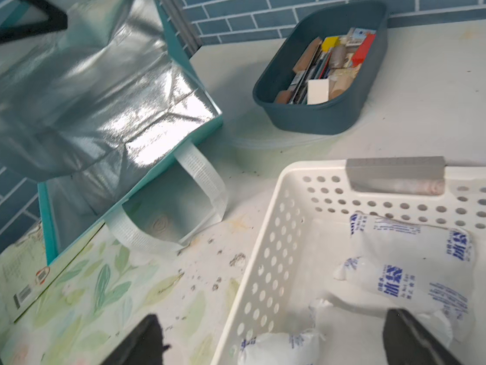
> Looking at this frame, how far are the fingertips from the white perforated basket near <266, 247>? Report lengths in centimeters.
17.7
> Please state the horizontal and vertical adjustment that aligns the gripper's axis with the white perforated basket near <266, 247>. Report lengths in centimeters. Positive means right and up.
-0.3, -10.3
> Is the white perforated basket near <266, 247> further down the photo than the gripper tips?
no
